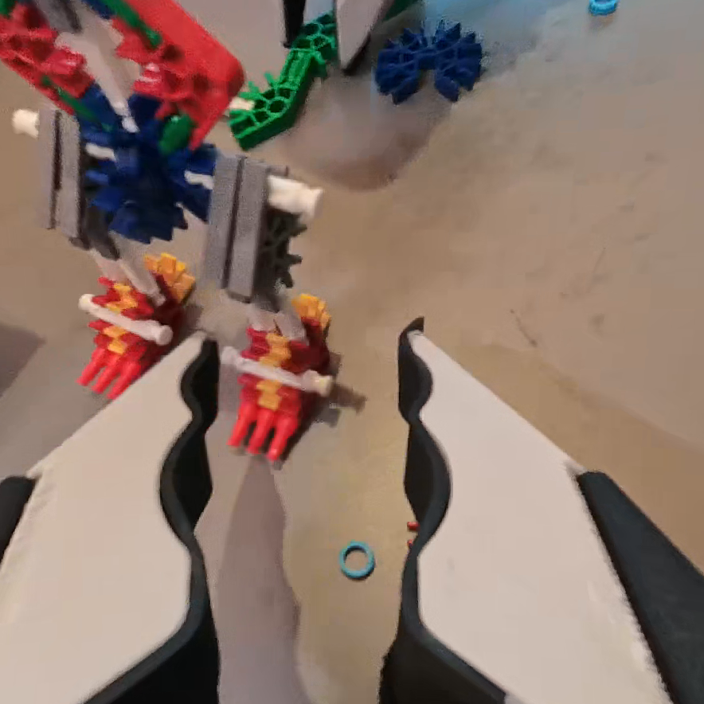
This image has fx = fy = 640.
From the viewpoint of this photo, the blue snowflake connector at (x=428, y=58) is 24cm away.
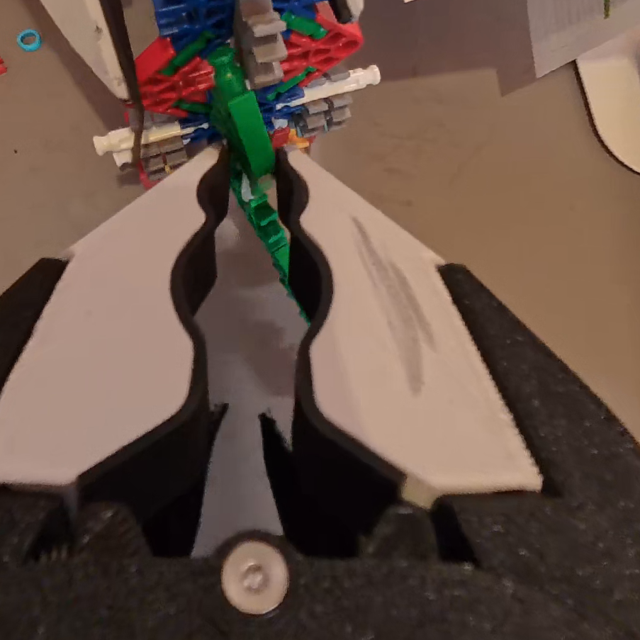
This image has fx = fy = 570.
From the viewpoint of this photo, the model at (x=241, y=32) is 11cm away.
